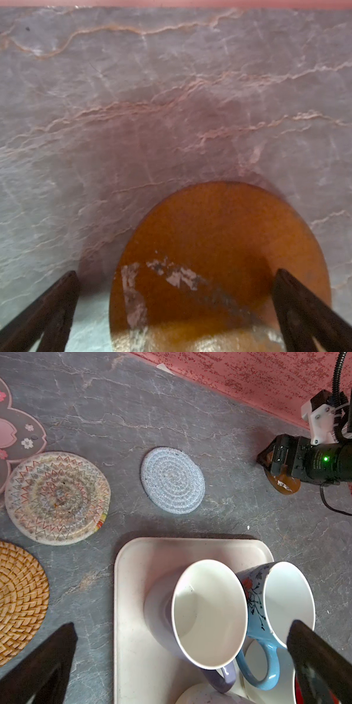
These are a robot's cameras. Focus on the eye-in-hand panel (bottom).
- hand lateral shift for the light blue cup seen at (285, 596): Right: 5.0 inches
- side shift to align with the lavender-grey cup seen at (209, 612): Right: 1.4 inches
- end effector to the light blue cup seen at (285, 596) axial: 5.0 inches
- the grey-lavender coaster seen at (173, 479) lateral displacement from the fingertips: Left: 0.3 inches
- forward distance from fingertips along the approach axis to the grey-lavender coaster seen at (173, 479): 10.1 inches
